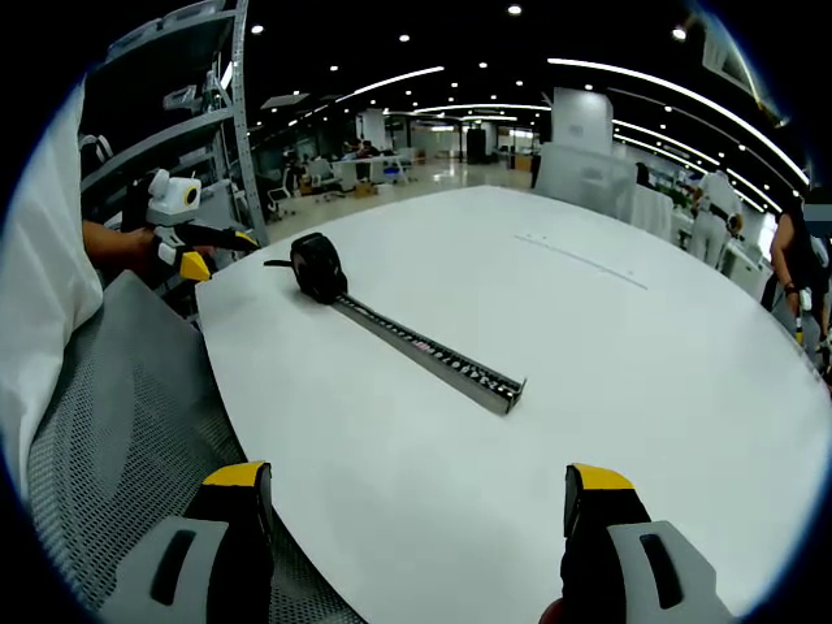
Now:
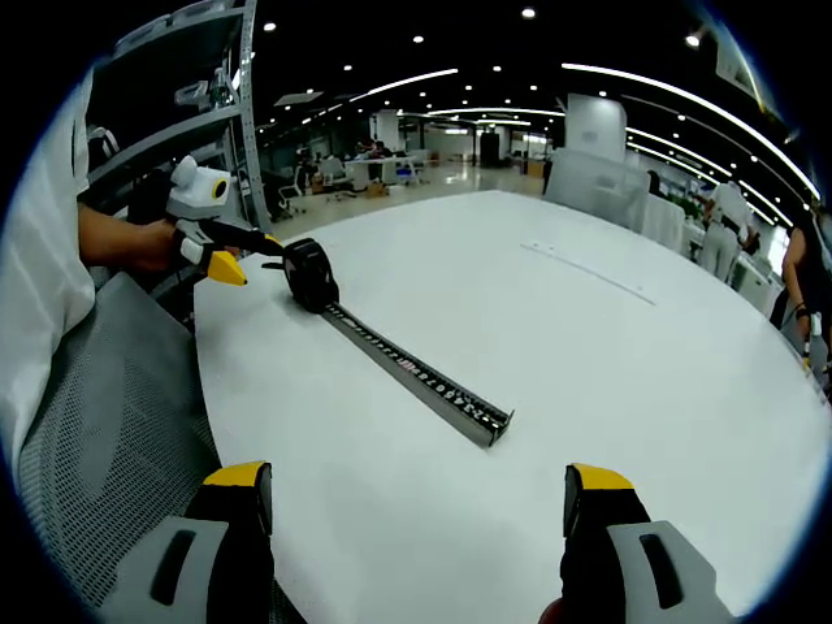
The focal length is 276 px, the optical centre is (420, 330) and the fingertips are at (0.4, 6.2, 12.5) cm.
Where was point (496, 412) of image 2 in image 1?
[509, 382]
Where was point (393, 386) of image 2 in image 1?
[408, 366]
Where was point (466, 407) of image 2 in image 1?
[481, 379]
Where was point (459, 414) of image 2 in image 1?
[475, 386]
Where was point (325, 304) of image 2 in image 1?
[335, 295]
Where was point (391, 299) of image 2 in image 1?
[398, 289]
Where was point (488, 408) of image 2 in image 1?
[502, 380]
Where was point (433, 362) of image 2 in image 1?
[445, 342]
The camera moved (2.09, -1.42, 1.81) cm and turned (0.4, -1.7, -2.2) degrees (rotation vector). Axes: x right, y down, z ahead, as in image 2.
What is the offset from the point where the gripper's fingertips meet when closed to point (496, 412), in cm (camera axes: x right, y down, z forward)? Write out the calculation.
In image 1: (509, 382)
Lens distortion: small
Without the rotation = (509, 382) rotated by (-0.4, 1.7, 2.2) degrees = (516, 388)
Shift in y = 388 - 412 = -24 px
Pixels from centre = 388 - 330 = 58 px
Depth = (focal length · move down - pixels from centre · move ahead) / shift = (276 · (-1.42) - 58 · 1.81) / (-24) = (-391.92 - 104.98) / (-24) = -496.9 / (-24) = 20.7 cm
Right of the camera ≈ 6.0 cm
Down from the camera ≈ 6.5 cm
Offset = (right, down, depth) - fingertips = (6.0, 6.5, 20.7) - (0.4, 6.2, 12.5) = (5.6, 0.3, 8.2) cm
Between the fingers? no
